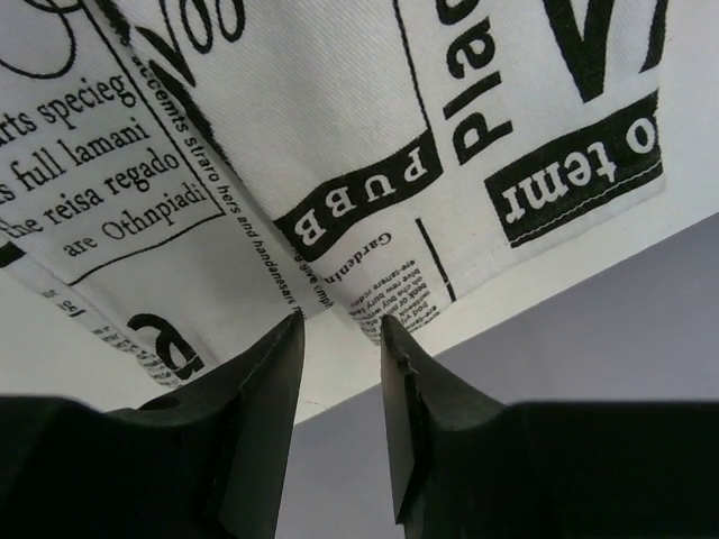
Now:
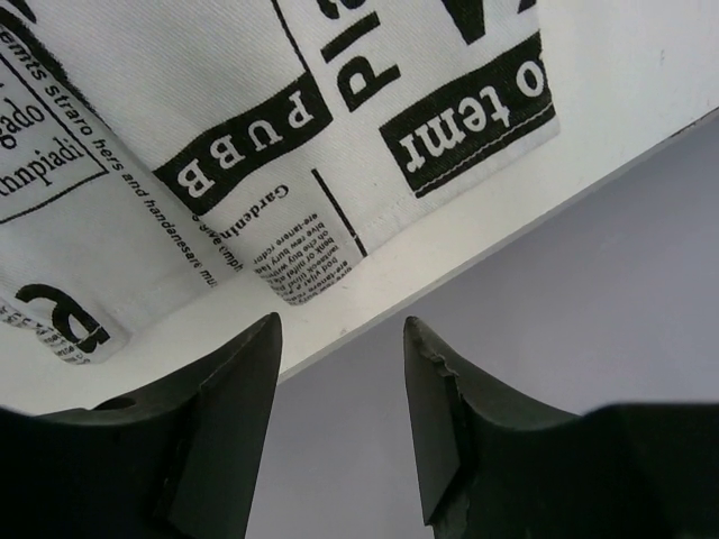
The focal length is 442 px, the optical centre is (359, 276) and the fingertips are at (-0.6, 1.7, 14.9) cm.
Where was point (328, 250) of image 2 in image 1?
[420, 295]
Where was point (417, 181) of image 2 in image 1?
[514, 231]
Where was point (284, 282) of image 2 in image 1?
[376, 325]
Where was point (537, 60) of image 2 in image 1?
[651, 117]
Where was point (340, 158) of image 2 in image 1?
[444, 209]
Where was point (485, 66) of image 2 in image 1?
[598, 123]
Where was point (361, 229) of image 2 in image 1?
[453, 276]
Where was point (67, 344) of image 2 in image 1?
[165, 369]
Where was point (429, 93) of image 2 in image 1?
[538, 148]
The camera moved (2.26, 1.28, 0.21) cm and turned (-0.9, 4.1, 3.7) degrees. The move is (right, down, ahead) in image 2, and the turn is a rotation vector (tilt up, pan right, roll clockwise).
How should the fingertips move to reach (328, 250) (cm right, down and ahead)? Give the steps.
Same point in image 1: (420, 295)
Lens distortion: small
Without the rotation = (420, 295) rotated by (0.9, -4.1, -3.7) degrees = (389, 285)
Disparity in x = 389 - 328 = 61 px
Pixels from centre = 389 - 359 = 30 px
Depth = (focal length · move right - pixels from centre · move ahead) / disparity = (442 · 2.26 - 30 · 0.21) / 61 = (998.92 - 6.3) / 61 = 992.62 / 61 = 16.3 cm
Right of the camera = (x - centre x) · depth / focal length = (328 - 359) · 16.3 / 442 = -1.1 cm
Down from the camera = (y - centre y) · depth / focal length = (250 - 276) · 16.3 / 442 = -1.0 cm
From the fingertips = (right, down, depth) - fingertips = (-1.1, -1.0, 16.3) - (-0.6, 1.7, 14.9) = (-0.5, -2.7, 1.4) cm
Between the fingers? no
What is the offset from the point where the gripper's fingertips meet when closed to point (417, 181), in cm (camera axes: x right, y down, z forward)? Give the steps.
Same point in image 1: (514, 231)
Lens distortion: small
Without the rotation = (514, 231) rotated by (0.9, -4.1, -3.7) degrees = (476, 216)
Disparity in x = 476 - 417 = 59 px
Pixels from centre = 476 - 359 = 117 px
Depth = (focal length · move right - pixels from centre · move ahead) / disparity = (442 · 2.26 - 117 · 0.21) / 59 = (998.92 - 24.57) / 59 = 974.35 / 59 = 16.5 cm
Right of the camera = (x - centre x) · depth / focal length = (417 - 359) · 16.5 / 442 = 2.2 cm
Down from the camera = (y - centre y) · depth / focal length = (181 - 276) · 16.5 / 442 = -3.5 cm
From the fingertips = (right, down, depth) - fingertips = (2.2, -3.5, 16.5) - (-0.6, 1.7, 14.9) = (2.8, -5.2, 1.6) cm
Between the fingers? no
